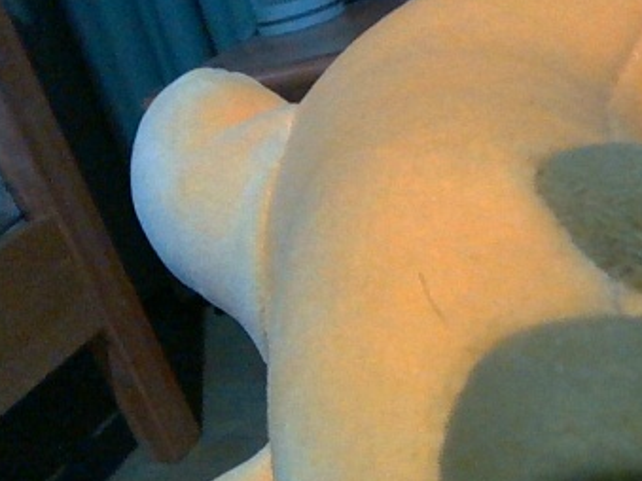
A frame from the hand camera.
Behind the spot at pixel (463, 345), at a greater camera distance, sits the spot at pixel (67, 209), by 806 mm.
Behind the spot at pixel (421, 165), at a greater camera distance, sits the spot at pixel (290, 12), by 836 mm.
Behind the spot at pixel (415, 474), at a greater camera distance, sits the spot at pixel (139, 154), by 105 mm.
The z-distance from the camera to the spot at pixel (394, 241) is 71 mm.
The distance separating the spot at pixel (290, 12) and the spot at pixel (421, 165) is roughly 880 mm.
